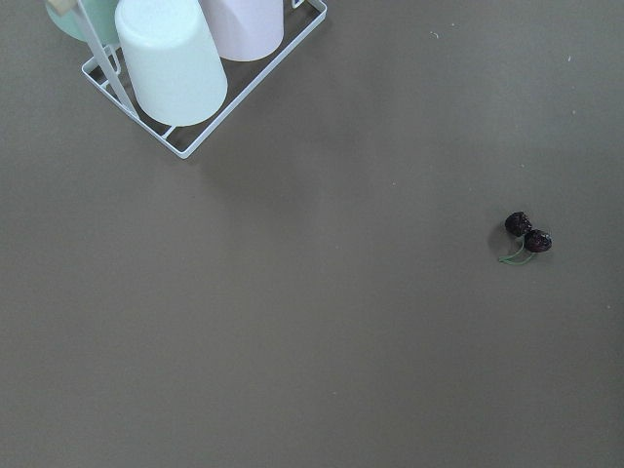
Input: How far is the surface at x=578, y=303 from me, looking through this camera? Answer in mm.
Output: ~473 millimetres
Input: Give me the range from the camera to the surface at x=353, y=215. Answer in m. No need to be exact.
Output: ~0.46 metres
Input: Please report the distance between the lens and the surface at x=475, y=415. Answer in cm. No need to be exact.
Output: ~44 centimetres
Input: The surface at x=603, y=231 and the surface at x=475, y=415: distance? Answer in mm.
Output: ~247 millimetres
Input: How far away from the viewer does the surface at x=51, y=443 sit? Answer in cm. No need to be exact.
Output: ~38 centimetres
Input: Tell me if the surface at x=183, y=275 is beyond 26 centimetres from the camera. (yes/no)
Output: Yes
